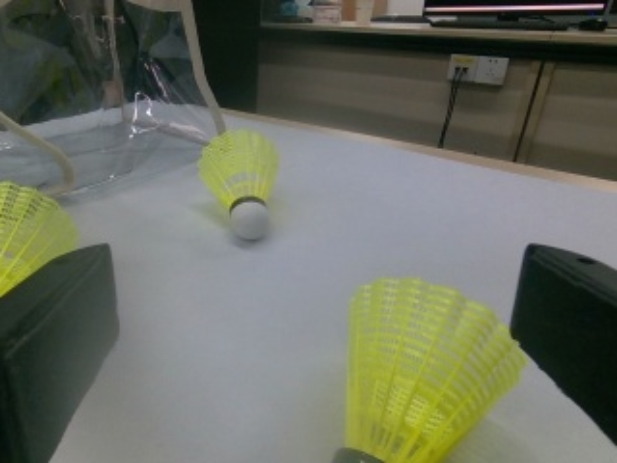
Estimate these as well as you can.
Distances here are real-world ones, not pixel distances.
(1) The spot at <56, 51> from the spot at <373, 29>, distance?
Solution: 1253 mm
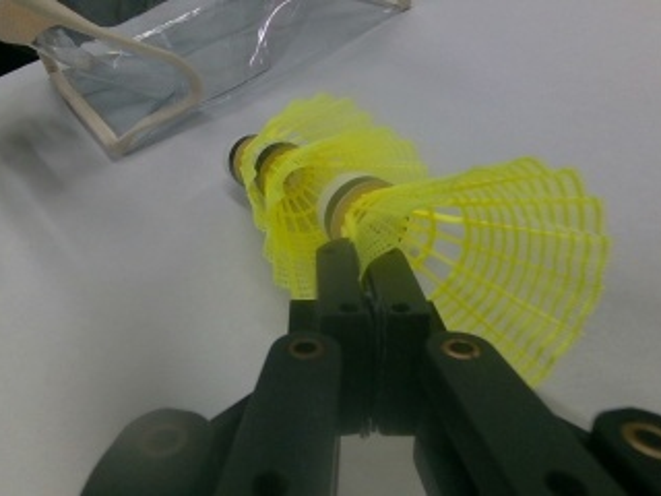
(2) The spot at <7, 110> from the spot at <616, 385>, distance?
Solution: 460 mm
